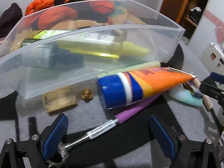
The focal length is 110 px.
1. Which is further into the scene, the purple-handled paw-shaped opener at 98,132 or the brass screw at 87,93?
the brass screw
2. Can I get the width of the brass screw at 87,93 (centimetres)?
1.4 cm
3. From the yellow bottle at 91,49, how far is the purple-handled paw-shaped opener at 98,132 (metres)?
0.085 m
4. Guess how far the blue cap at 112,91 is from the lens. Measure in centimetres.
10.0 cm
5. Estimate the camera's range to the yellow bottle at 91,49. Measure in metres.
0.106 m
